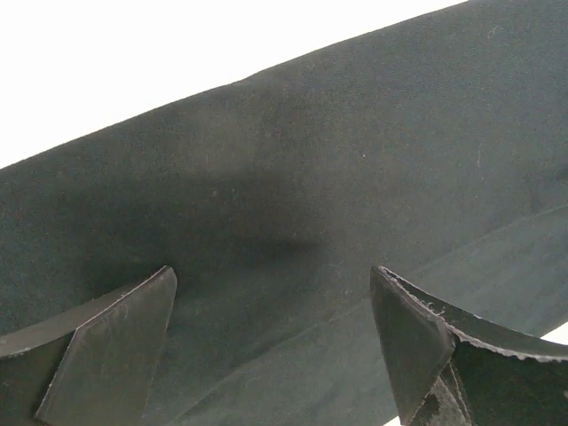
### Figure out whether the black cloth at 293,195 or the spot at 32,168 is nearer the camera.
The spot at 32,168.

### What's the depth to the spot at 351,166 (m)?
0.166 m.

### Is the spot at 466,383 or the spot at 335,322 the nearer one?
The spot at 466,383.

